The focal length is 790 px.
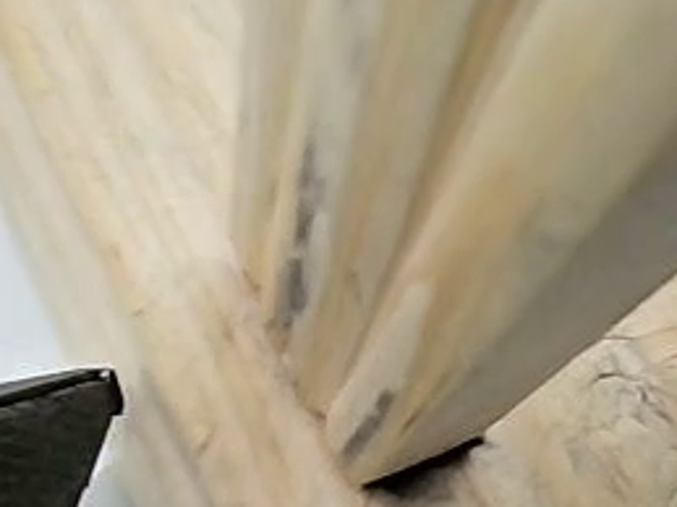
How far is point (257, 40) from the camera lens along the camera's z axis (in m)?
0.09

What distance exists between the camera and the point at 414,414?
0.275ft

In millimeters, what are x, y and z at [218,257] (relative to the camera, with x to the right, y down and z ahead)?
(-15, 1, 110)

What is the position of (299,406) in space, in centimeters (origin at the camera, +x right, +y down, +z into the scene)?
(-0.5, 2.0, 10.5)

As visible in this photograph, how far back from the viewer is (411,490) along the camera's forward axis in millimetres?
91

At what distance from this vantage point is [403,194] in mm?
69

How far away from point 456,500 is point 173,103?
0.07m

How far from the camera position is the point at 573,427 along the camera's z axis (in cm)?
9.4

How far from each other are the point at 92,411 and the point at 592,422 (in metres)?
0.06

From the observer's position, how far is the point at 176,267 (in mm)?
114

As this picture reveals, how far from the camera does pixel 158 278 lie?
0.12 meters

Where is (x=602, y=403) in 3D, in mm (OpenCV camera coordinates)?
(34, 19, 97)

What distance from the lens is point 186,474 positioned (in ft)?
0.33

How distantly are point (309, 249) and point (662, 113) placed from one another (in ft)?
0.16

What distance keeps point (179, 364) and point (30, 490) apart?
2.5 cm

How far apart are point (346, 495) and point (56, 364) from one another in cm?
5.2

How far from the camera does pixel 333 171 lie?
0.08m
